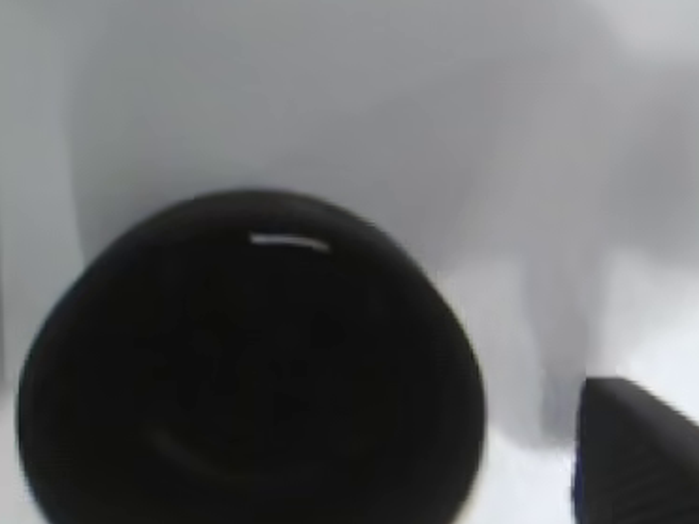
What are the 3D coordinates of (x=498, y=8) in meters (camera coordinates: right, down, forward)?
(0.020, -0.035, 0.131)

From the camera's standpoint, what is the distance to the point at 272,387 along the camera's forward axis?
5.40 inches

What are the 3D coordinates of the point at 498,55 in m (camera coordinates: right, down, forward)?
(0.021, -0.029, 0.133)

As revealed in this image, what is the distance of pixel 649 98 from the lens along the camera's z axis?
13.7cm

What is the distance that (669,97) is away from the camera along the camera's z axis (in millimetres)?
137

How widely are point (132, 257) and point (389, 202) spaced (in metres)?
0.038

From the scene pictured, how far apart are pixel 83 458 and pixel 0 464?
2.7cm

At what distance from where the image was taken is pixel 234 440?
13.9 centimetres

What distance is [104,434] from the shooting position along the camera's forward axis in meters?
0.133

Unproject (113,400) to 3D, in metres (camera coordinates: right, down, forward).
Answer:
(-0.033, 0.020, 0.133)

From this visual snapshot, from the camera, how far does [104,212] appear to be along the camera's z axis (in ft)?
0.447

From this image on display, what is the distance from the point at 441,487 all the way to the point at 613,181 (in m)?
0.050

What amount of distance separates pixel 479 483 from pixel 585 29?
7.2 centimetres

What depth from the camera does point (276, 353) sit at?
0.136m

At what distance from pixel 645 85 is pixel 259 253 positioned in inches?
2.32

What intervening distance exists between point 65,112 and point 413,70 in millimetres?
50

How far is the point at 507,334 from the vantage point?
147mm

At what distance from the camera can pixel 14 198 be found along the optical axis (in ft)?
0.442
